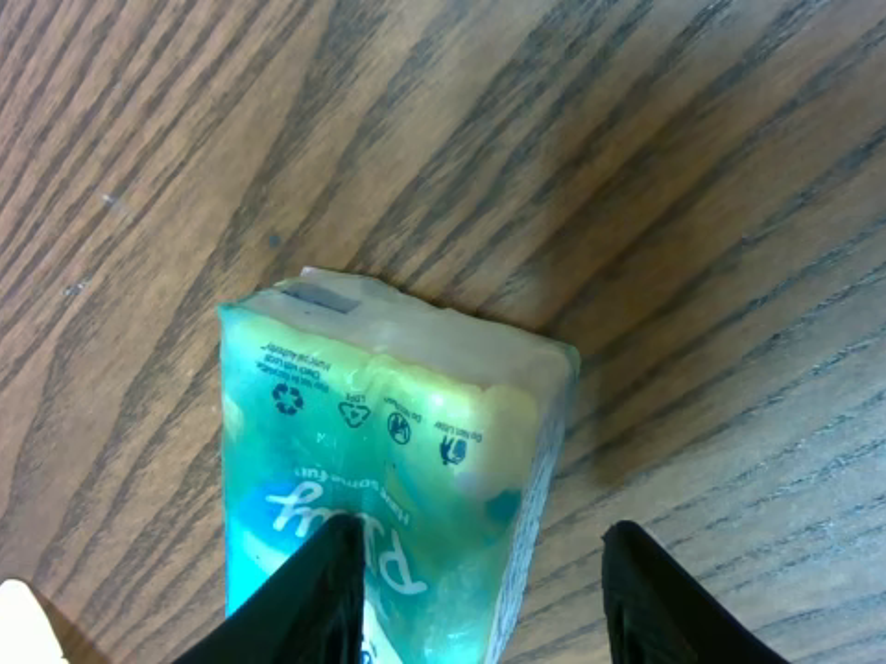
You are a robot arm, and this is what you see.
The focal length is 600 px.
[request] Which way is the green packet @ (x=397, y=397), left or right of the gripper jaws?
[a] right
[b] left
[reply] [b]
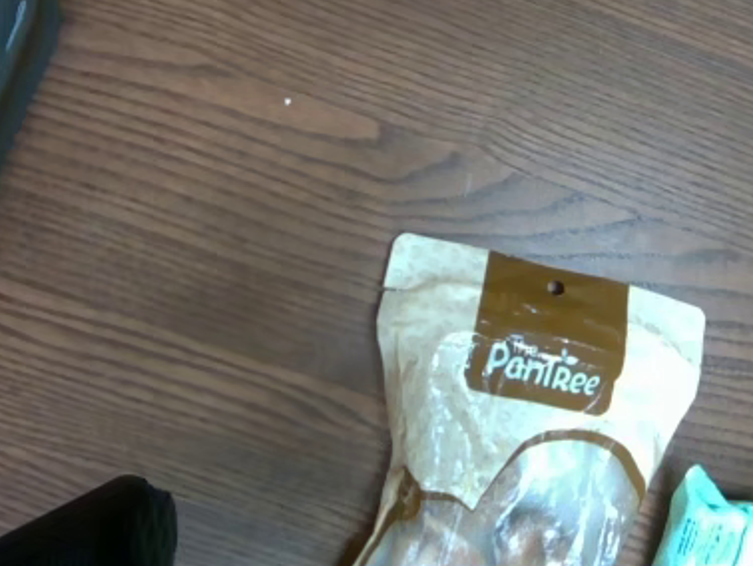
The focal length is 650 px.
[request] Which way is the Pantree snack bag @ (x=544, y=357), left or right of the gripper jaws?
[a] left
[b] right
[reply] [b]
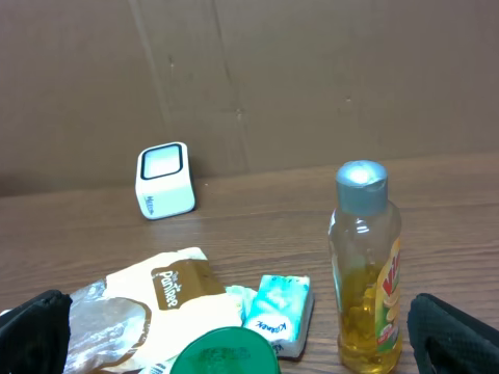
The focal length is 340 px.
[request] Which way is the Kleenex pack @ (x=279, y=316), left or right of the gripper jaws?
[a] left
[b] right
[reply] [b]
